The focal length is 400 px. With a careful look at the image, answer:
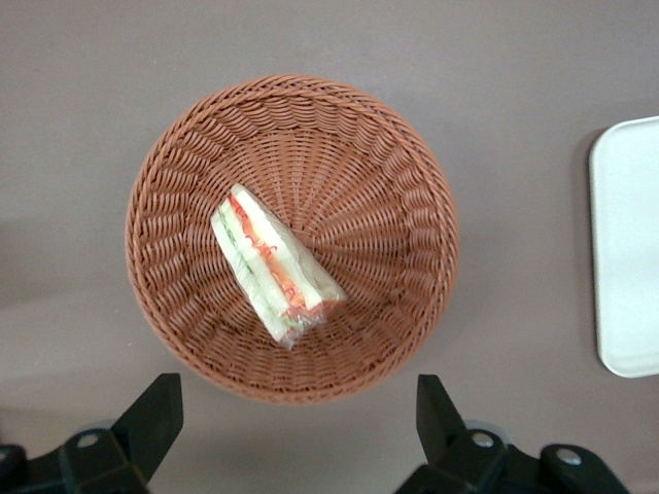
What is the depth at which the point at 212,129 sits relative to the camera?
343mm

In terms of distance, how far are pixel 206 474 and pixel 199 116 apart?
0.386m

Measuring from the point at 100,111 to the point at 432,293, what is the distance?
1.163 ft

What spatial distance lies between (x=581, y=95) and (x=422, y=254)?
0.709 ft

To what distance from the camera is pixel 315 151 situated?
14.70 inches

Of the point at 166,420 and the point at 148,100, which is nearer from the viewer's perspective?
the point at 166,420

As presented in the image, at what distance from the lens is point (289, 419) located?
0.438 metres

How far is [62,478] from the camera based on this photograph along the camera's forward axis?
3.63 inches

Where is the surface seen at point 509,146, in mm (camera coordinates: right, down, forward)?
(172, -103, 387)

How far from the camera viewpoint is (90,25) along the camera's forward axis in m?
0.363

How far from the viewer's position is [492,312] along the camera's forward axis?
0.417 meters

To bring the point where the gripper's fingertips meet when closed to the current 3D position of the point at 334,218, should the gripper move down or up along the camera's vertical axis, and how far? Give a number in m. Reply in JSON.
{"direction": "up", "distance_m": 0.085}

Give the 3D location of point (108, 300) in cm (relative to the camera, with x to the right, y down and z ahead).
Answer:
(-23.2, 4.9, 41.1)

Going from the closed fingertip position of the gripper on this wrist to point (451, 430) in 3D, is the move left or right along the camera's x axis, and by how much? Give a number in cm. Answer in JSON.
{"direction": "right", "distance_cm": 4.6}

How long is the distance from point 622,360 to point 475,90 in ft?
1.074

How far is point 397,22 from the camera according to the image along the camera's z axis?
0.365 metres

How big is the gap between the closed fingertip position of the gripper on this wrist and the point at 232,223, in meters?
0.210

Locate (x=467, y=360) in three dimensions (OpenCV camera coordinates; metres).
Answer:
(0.145, 0.116, 0.427)

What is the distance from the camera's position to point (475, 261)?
40.7cm

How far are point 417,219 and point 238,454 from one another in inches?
12.80

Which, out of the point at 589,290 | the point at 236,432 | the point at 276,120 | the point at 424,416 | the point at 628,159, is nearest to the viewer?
the point at 424,416

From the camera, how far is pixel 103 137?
0.381 metres

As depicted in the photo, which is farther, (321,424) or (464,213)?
(321,424)

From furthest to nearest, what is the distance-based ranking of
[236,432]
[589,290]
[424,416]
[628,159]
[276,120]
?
[236,432] → [589,290] → [628,159] → [276,120] → [424,416]

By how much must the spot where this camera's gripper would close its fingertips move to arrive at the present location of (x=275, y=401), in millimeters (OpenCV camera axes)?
(-41, 88, 210)

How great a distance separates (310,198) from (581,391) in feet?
1.188

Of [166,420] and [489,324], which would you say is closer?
[166,420]
